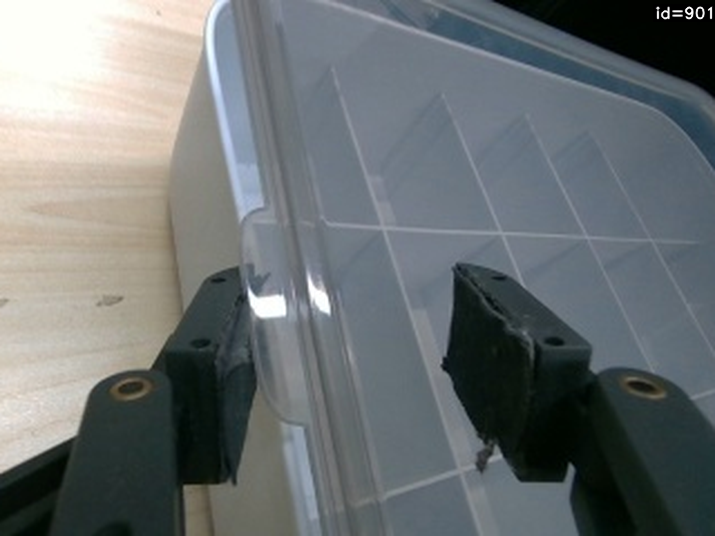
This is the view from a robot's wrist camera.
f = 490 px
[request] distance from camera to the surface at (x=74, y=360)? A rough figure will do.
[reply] 150 millimetres.
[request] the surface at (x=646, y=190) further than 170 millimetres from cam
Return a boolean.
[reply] True
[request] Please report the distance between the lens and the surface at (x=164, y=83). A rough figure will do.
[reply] 222 millimetres.
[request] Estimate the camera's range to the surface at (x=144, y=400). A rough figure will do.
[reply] 61 millimetres.
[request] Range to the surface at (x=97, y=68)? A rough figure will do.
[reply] 204 millimetres.
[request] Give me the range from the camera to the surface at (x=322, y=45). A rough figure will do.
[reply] 170 millimetres.
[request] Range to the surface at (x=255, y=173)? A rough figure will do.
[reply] 93 millimetres.
